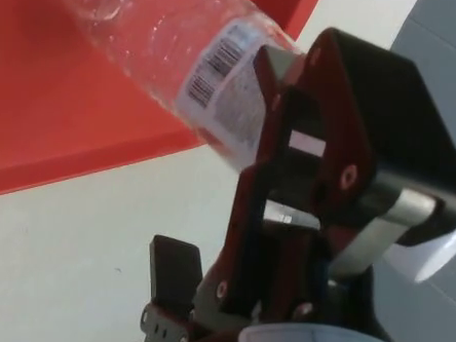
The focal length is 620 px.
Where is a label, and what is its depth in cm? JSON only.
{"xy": [220, 100], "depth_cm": 25.1}
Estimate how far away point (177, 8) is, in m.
0.266
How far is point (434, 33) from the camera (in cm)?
125.9
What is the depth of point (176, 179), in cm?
53.7
